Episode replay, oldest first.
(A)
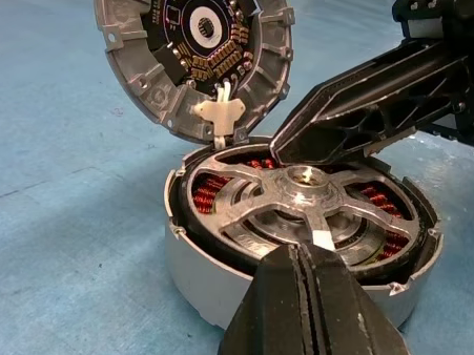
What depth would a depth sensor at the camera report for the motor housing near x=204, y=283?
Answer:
I'd estimate 0.115 m.
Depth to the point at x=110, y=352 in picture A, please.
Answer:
Maybe 0.122 m.
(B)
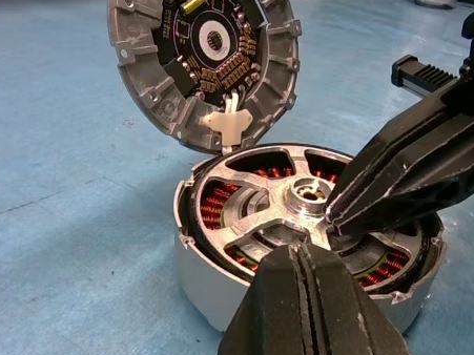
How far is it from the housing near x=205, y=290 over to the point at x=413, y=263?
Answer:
That's roughly 0.064 m.
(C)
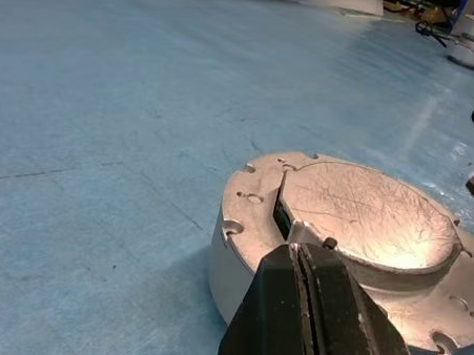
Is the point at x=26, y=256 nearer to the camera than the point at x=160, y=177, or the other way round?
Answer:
The point at x=26, y=256 is closer.
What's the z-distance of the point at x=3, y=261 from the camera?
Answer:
Estimated at 0.134 m.
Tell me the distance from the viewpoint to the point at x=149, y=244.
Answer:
Maybe 0.158 m.
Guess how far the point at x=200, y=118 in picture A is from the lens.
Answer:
Close to 0.163 m.
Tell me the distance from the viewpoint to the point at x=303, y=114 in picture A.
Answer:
Close to 0.152 m.
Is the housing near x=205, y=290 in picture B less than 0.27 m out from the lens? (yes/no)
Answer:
yes
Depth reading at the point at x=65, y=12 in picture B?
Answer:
0.495 m, roughly.
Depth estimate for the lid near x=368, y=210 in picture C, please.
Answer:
I'd estimate 0.134 m.
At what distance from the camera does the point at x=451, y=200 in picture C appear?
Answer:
It's 0.265 m away.
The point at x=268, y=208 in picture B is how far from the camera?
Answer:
0.140 m or so.
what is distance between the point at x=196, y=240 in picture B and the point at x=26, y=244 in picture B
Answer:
0.079 m or so.
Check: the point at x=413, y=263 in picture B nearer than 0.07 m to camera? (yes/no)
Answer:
no
